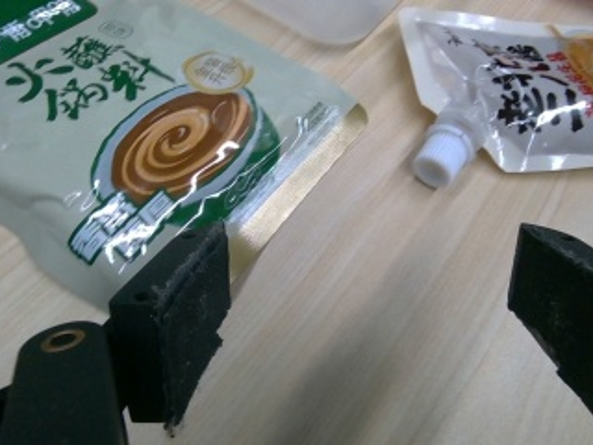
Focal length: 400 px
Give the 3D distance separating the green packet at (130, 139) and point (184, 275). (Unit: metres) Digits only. 0.09
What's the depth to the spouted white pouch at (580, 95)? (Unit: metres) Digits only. 0.16
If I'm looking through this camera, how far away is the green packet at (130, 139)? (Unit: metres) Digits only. 0.15
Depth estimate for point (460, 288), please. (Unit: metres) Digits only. 0.14
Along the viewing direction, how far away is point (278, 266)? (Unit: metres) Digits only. 0.14
